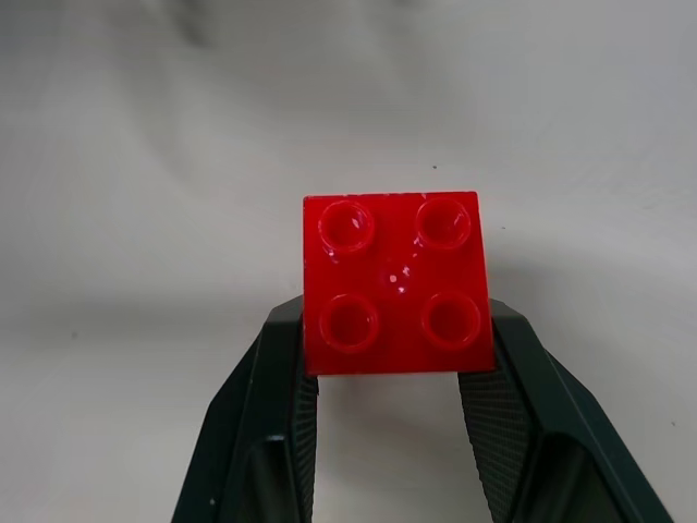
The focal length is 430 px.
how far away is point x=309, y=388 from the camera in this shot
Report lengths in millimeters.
Point x=309, y=388 appears at a camera distance of 74 mm.
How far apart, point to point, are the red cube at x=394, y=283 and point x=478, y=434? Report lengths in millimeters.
Going straight from the red cube at x=394, y=283 to point x=478, y=434 covers 33 mm.
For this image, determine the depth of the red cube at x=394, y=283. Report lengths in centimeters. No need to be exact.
The red cube at x=394, y=283 has a depth from the camera of 7 cm.
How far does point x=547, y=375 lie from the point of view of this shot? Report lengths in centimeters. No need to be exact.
The camera sees point x=547, y=375 at a depth of 6 cm.
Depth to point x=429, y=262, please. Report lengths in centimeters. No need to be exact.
Seen from the camera, point x=429, y=262 lies at a depth of 7 cm.
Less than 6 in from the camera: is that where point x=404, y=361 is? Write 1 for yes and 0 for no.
1
